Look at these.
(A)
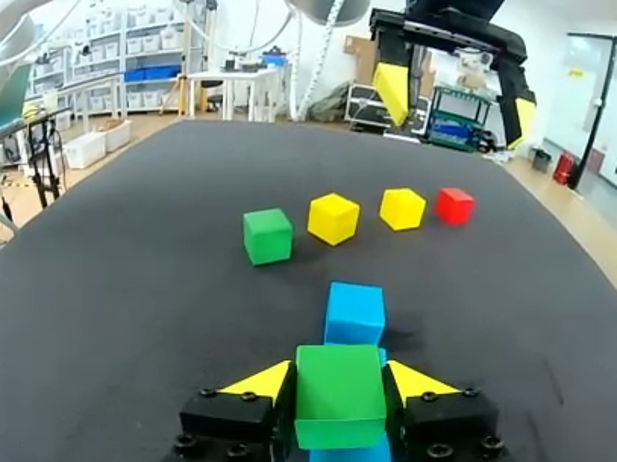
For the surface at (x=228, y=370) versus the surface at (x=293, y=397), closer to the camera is the surface at (x=293, y=397).
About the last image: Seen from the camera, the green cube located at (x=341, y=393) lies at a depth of 87 mm.
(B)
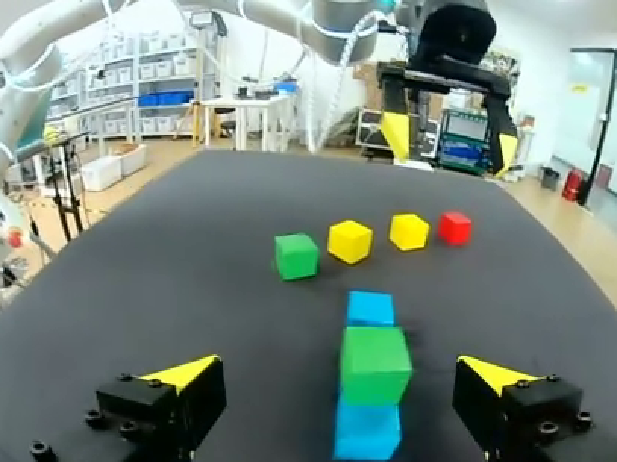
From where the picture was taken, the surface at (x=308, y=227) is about 382 mm away.
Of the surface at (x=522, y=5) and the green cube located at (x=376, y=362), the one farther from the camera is the surface at (x=522, y=5).
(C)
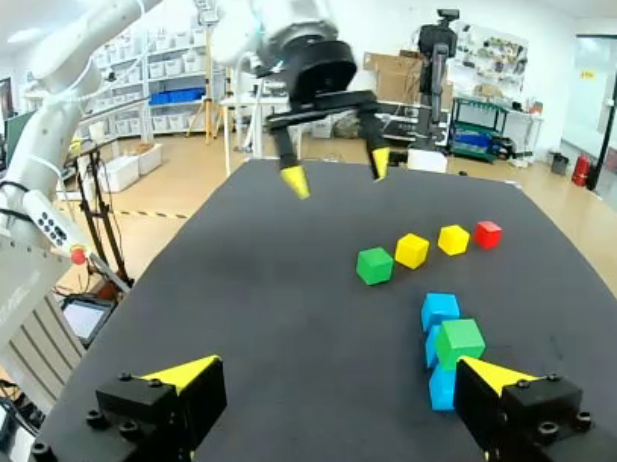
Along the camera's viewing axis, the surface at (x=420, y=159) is 2578 mm out.
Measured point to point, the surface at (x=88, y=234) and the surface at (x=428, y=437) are 2439 mm apart.
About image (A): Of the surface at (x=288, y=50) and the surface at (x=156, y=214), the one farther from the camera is the surface at (x=288, y=50).
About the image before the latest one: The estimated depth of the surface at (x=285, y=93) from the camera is 2761 mm.
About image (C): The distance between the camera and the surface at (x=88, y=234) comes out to 1937 mm.
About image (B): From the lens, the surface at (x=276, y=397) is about 179 mm away.
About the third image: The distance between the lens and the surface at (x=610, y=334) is 253 mm.
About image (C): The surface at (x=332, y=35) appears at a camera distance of 351 mm.
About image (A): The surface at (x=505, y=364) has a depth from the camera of 167 mm.
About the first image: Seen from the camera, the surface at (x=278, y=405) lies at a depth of 76 mm.
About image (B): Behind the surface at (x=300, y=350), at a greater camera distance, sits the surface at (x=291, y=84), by 2930 mm.
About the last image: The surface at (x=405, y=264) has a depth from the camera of 394 mm.
